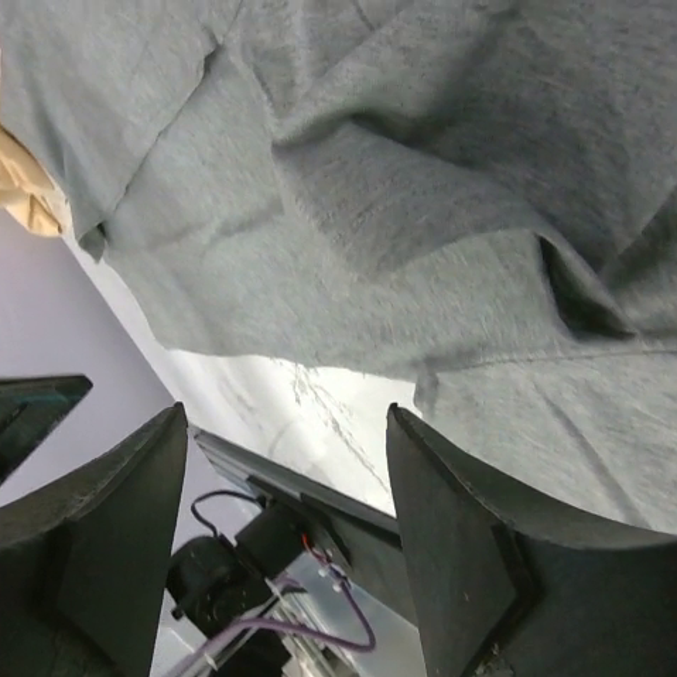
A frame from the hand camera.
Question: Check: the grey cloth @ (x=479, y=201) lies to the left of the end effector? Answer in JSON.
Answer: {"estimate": false}

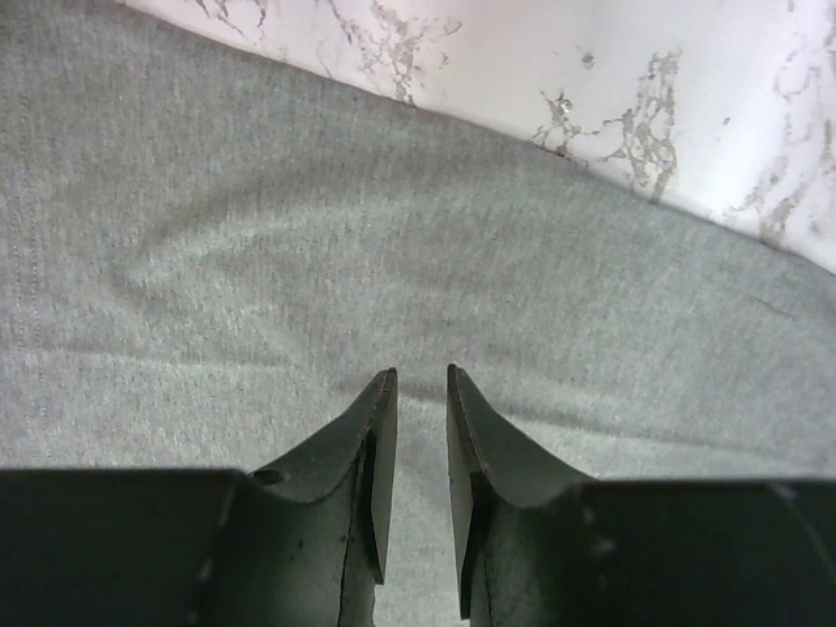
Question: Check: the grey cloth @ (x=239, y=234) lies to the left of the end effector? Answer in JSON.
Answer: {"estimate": true}

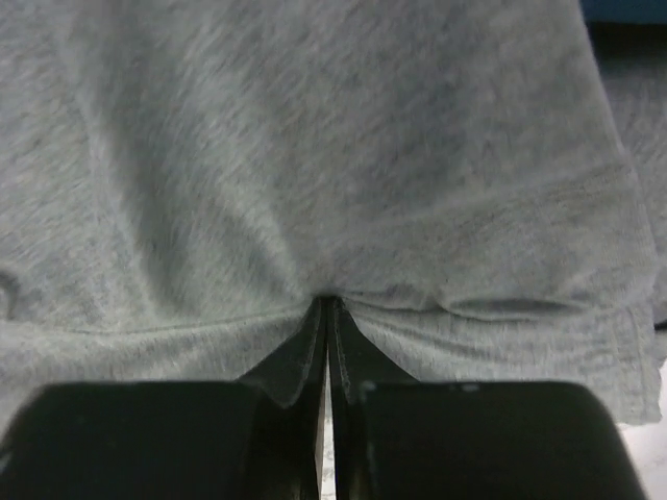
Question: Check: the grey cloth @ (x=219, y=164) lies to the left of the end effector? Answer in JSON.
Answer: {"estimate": true}

